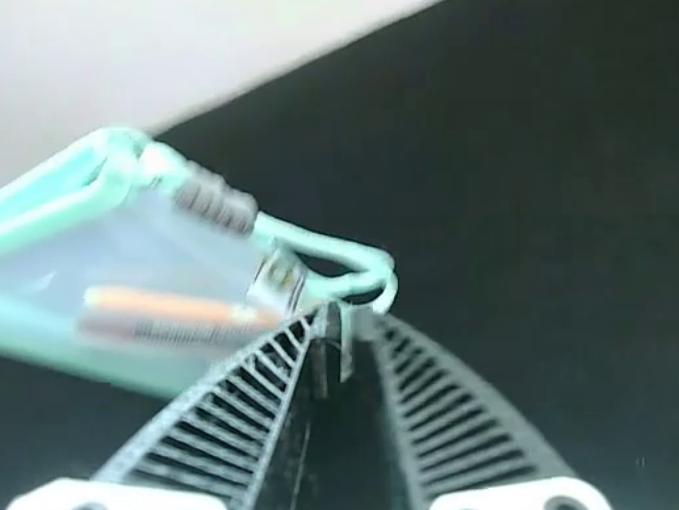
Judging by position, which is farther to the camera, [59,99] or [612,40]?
[59,99]

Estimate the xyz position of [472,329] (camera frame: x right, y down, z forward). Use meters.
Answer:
(0.075, 0.042, 0.331)

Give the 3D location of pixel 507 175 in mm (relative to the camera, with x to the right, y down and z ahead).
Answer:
(106, -50, 367)

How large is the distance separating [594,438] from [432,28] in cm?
33.5

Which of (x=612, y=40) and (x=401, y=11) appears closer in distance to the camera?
(x=612, y=40)

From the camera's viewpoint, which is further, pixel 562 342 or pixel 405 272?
pixel 405 272

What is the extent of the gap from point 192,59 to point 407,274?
1.263ft

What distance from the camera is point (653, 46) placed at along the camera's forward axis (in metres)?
0.365

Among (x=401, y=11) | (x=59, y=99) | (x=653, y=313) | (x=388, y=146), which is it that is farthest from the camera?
(x=59, y=99)

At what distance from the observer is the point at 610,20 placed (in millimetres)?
390

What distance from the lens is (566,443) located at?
11.20 inches

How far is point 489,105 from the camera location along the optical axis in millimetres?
400

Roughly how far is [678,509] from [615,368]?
0.217 ft

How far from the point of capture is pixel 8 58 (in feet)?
2.049

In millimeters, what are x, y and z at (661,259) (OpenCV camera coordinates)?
(169, 2, 303)

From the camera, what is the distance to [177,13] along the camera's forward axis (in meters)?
0.587

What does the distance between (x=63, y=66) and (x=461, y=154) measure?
456 millimetres

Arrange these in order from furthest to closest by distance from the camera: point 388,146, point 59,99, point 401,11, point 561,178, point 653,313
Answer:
point 59,99 > point 401,11 > point 388,146 > point 561,178 > point 653,313

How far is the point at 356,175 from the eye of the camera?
423 millimetres

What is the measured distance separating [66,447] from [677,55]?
475 millimetres

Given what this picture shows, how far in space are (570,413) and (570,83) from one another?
21.4 centimetres

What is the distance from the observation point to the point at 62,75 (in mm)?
635

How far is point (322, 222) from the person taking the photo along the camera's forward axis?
42.0cm
